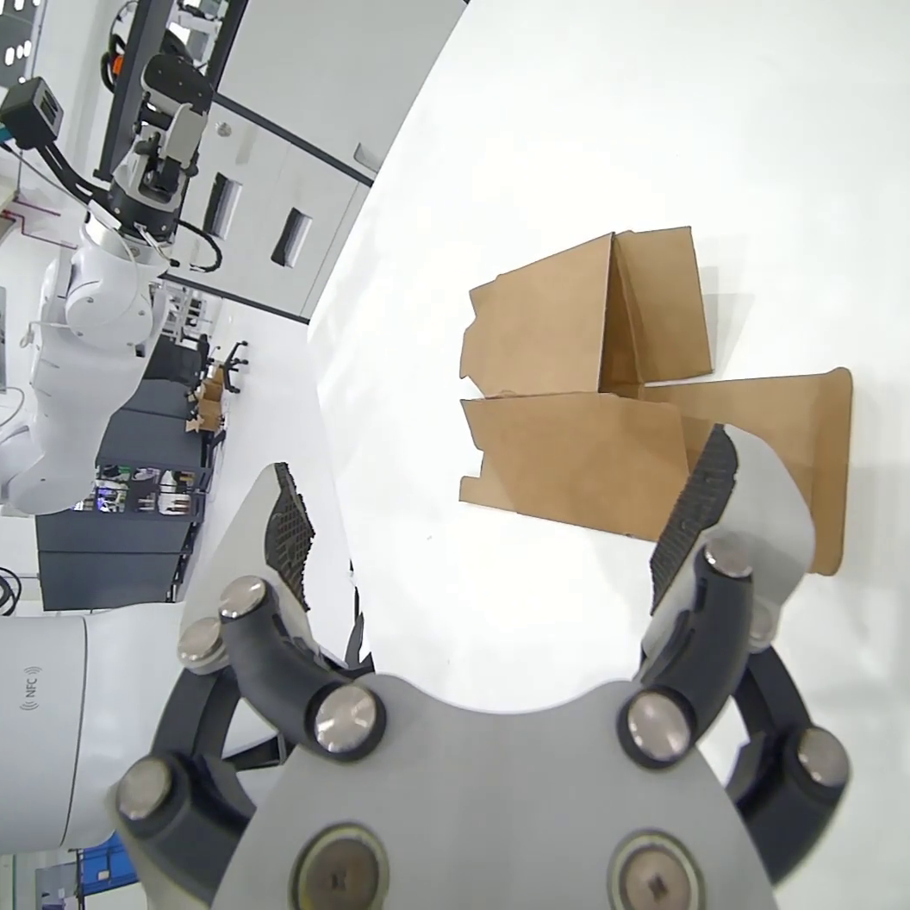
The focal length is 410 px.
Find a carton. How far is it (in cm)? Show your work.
Position in the image: (567, 342)
Endpoints: (634, 536), (691, 237)
Span in pixels = √((691 - 634)² + (536 - 237)²) = 304 px
Physical span ≈ 14.0 cm
Depth = focal length · physical span / span in pixels = 410 · 14.0 / 304 = 18.9 cm
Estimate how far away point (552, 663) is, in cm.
23.3
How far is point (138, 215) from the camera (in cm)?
37.2
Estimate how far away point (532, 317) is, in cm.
22.1
